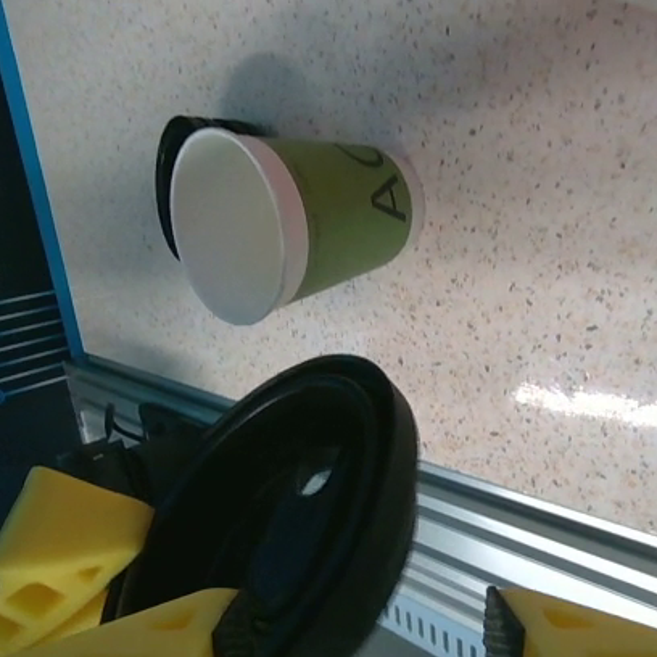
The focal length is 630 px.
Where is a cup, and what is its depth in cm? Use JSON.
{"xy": [280, 219], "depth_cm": 25.6}
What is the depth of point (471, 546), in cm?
38.9
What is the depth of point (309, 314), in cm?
43.2
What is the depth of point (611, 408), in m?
0.30
